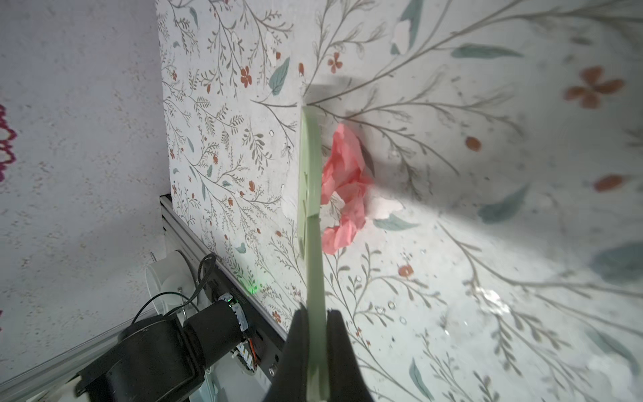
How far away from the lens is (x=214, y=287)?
1.140ft

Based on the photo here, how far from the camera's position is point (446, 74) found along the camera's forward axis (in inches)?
4.68

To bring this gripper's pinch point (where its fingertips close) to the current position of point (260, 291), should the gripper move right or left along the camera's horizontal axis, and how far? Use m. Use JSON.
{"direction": "left", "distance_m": 0.075}

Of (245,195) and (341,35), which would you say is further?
(245,195)

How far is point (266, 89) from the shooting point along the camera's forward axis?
8.28 inches

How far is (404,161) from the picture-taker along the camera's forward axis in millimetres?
141

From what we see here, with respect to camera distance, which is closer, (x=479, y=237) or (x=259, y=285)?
(x=479, y=237)

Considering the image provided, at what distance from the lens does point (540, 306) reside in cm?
11.2

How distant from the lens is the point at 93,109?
0.368 meters

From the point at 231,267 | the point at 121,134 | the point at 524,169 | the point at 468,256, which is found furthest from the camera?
the point at 121,134

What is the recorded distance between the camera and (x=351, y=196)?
0.519 ft

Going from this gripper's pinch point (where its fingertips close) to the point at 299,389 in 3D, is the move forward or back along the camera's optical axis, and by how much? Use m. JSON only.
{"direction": "back", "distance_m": 0.035}

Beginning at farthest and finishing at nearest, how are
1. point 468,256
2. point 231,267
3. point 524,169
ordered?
point 231,267 → point 468,256 → point 524,169

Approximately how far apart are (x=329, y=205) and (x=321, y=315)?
108mm

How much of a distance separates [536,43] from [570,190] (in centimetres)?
6.1

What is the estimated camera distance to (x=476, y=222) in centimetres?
12.3

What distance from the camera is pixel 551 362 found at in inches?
4.46

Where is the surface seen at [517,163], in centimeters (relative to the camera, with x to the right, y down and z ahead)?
(9.5, -1.5, 10.7)

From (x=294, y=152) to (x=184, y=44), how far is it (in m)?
0.233

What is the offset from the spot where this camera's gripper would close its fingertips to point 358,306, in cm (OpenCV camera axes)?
(3.3, 3.5, 9.3)

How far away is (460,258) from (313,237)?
88 millimetres

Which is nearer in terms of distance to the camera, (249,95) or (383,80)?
(383,80)

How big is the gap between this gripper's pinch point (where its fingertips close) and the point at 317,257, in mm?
27

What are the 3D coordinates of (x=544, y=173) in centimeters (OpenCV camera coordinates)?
(10.2, -1.0, 10.2)

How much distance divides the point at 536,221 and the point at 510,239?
13 mm

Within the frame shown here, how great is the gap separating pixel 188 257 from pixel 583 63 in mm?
524

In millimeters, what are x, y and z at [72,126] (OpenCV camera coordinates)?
(-392, -104, 357)
